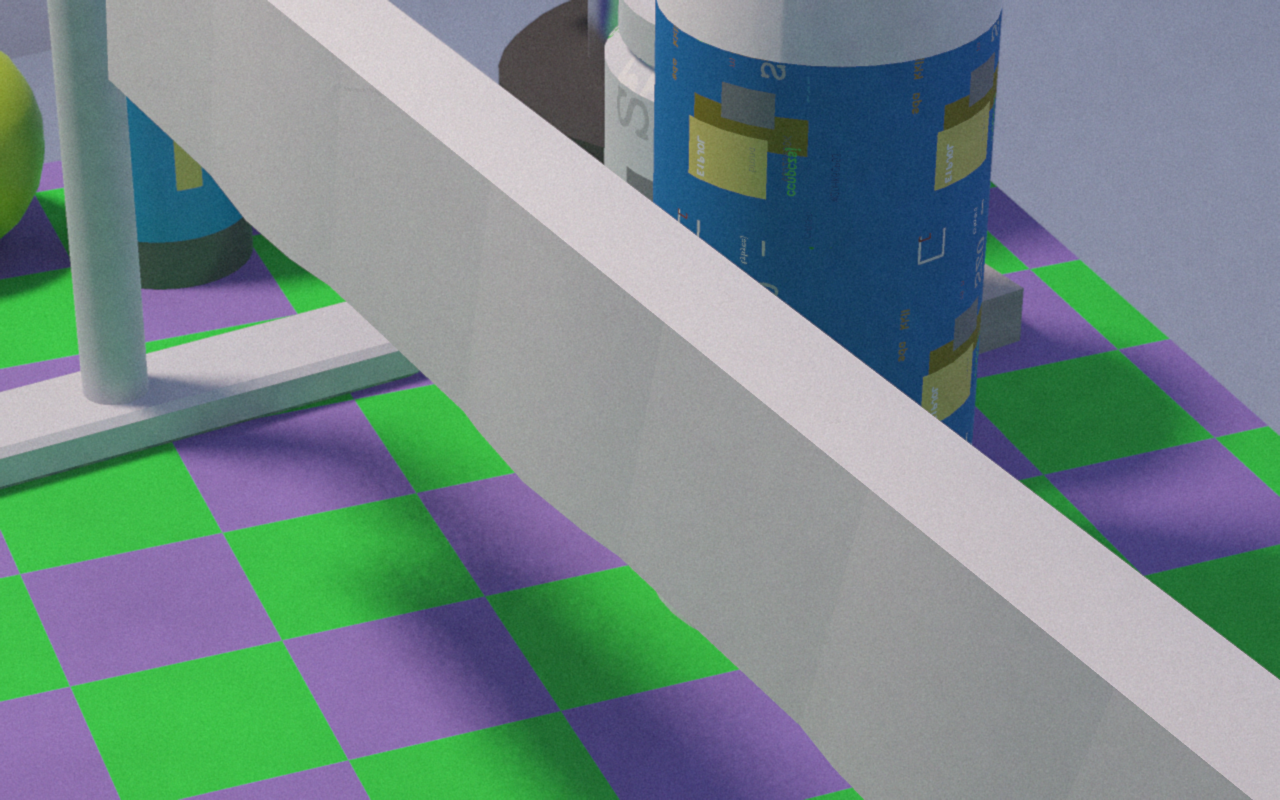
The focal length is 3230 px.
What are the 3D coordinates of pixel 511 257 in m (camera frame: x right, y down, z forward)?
(-0.023, -0.025, 0.578)

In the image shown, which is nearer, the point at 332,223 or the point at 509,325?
the point at 509,325

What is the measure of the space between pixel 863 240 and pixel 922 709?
0.226 metres

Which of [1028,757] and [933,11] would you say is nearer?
[1028,757]

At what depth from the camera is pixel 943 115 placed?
27.21 inches

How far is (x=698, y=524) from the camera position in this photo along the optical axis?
53.8 cm

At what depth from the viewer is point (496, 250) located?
0.582m

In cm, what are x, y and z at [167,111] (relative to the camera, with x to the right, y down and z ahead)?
(-10.4, -6.3, 71.0)

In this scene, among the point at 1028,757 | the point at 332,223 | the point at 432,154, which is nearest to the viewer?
the point at 1028,757

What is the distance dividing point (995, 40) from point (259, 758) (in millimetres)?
226

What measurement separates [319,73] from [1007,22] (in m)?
2.857

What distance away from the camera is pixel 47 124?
3197mm

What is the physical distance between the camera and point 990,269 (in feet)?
2.904

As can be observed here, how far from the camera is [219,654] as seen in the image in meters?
0.751

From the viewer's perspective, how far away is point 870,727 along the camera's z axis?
501 mm

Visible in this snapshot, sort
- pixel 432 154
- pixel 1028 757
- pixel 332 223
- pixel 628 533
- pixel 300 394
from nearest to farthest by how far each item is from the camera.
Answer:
pixel 1028 757 → pixel 628 533 → pixel 432 154 → pixel 332 223 → pixel 300 394

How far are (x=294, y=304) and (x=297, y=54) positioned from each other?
0.861 ft

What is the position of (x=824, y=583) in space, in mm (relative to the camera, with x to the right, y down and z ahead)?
(29, 29, 507)

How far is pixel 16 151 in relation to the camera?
0.892 m

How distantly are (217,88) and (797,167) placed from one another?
4.88 inches

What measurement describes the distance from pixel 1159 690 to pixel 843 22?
259mm

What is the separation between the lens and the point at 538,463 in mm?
581
